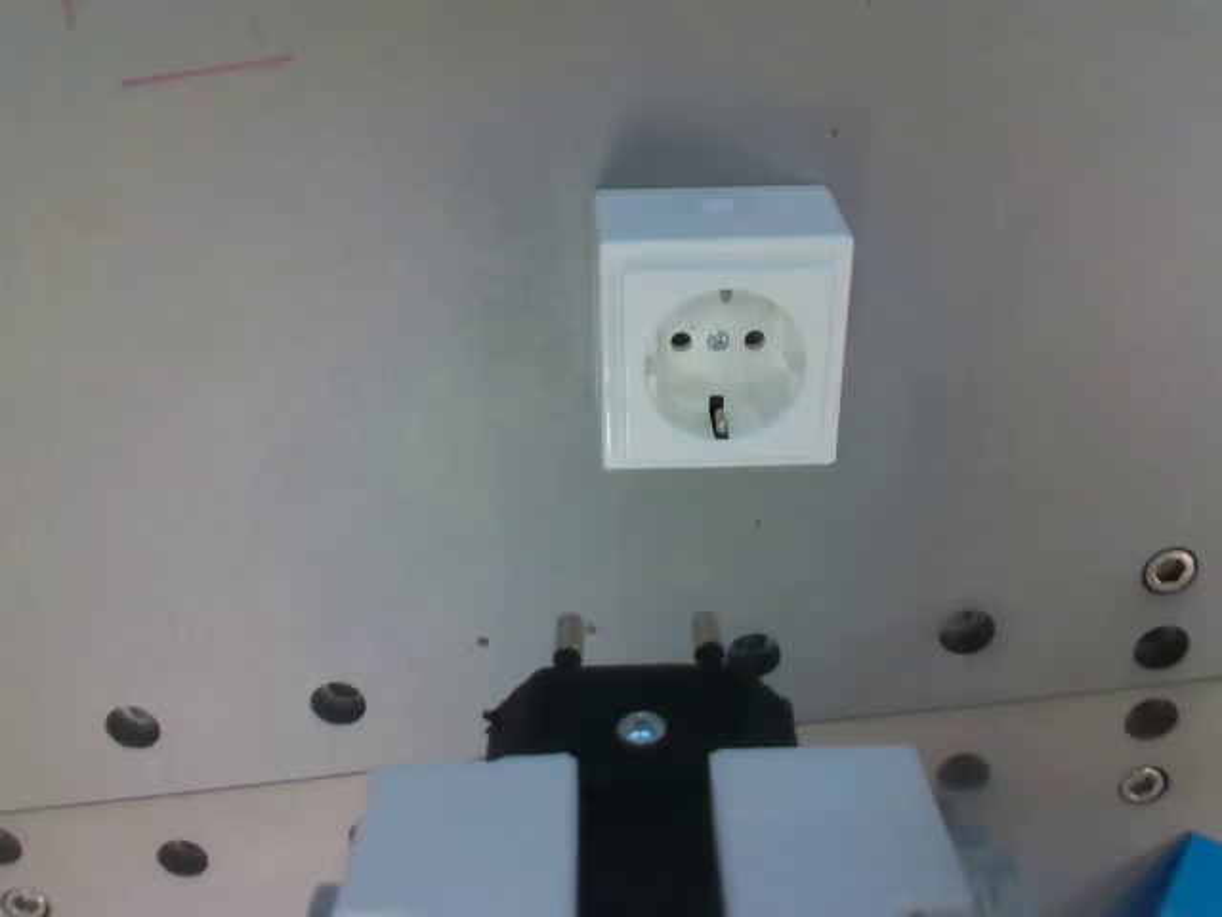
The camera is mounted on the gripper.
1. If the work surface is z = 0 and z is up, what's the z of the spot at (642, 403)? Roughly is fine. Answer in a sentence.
It's 0.05 meters up.
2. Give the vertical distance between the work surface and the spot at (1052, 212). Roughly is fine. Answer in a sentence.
It's 0.00 meters up.
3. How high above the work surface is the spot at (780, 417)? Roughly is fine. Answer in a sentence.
Its height is 0.05 meters.
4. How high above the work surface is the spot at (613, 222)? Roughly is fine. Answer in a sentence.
It's 0.03 meters up.
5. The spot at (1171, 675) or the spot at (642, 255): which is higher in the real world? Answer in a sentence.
The spot at (642, 255) is higher.
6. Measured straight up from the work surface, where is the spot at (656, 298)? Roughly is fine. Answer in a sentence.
It's 0.05 meters up.
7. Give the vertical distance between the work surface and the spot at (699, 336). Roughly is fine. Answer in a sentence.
It's 0.03 meters up.
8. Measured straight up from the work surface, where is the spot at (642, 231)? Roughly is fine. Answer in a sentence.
Its height is 0.04 meters.
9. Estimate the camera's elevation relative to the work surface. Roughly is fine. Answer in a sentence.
It's 0.32 meters up.
